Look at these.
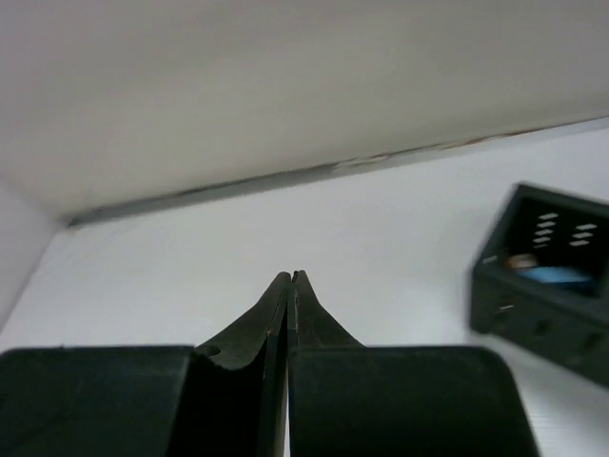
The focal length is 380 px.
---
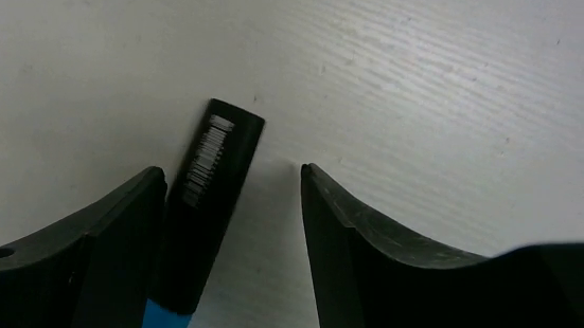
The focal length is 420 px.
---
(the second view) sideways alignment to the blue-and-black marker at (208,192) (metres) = left 0.009
